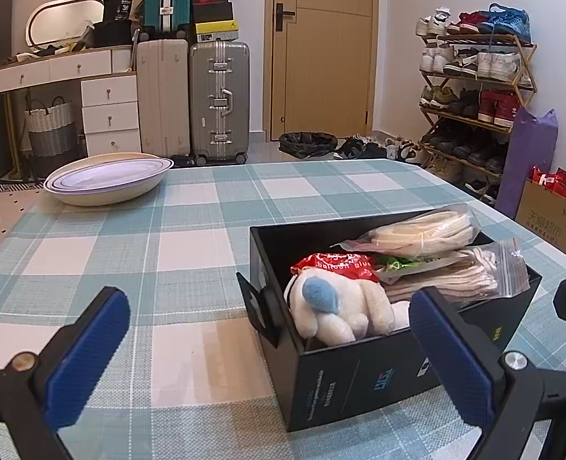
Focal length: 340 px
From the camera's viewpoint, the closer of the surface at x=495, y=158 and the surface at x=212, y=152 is the surface at x=495, y=158.
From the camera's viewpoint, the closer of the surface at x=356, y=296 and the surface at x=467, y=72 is the surface at x=356, y=296.
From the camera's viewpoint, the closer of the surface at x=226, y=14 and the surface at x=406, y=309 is the surface at x=406, y=309.
